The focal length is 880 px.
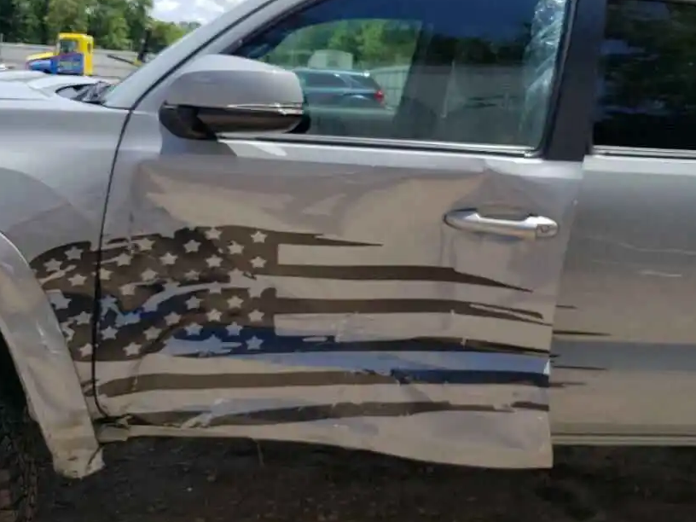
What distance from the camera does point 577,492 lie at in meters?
3.53

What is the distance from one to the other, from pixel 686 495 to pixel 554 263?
1784mm

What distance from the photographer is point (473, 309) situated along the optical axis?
230cm

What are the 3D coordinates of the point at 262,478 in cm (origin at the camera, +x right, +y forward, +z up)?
(-34, 351, -85)

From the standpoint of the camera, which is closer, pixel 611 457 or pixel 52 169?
pixel 52 169

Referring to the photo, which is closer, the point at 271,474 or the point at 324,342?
the point at 324,342

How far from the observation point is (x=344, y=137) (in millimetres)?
2316

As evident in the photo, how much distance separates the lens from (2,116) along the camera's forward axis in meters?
2.21

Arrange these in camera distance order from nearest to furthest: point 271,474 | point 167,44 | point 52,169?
point 52,169 < point 167,44 < point 271,474

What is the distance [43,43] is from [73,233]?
268 ft

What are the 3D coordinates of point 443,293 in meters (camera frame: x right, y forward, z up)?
(0.24, 2.28, -0.08)

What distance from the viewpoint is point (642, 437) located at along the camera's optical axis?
2.56 metres

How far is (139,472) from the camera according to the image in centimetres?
353

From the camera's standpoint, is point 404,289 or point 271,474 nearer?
point 404,289

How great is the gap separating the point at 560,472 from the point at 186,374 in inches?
78.4

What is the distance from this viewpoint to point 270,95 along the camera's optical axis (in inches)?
83.5

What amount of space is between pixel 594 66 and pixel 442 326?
0.83m

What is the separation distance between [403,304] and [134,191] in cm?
74

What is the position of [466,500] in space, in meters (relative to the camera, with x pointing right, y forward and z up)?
(0.45, 3.42, -0.91)

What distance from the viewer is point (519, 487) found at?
353 centimetres

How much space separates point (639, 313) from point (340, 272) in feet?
2.68

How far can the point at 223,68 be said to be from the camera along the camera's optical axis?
7.02 ft

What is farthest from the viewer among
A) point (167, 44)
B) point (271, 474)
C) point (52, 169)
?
point (271, 474)
